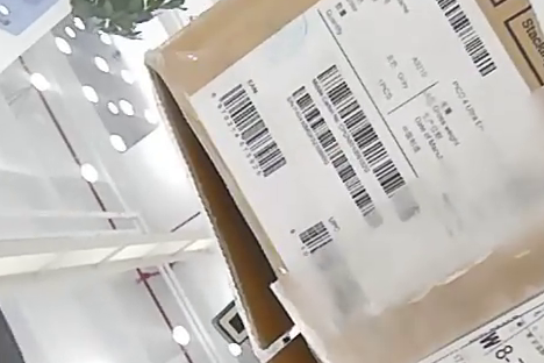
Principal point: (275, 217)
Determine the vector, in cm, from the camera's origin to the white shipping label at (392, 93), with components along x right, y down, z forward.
(4.1, -5.1, 18.7)
